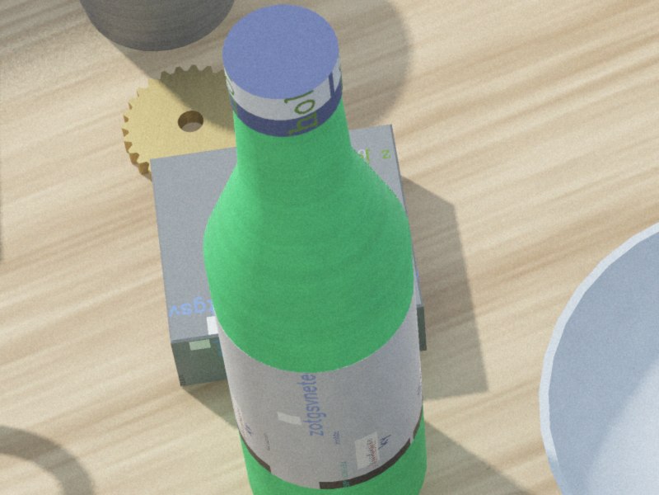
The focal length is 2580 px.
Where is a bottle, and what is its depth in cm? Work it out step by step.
Pixel: (311, 277)
Endpoints: (204, 261), (411, 244)
Size in pixels = sqrt((411 - 204)^2 + (261 - 244)^2) = 208 px
Physical size ≈ 5.9 cm
Depth = focal length * physical size / size in pixels = 2580 * 5.9 / 208 = 73.2 cm
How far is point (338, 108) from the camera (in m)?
0.68
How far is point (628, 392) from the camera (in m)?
0.85
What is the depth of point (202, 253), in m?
0.87
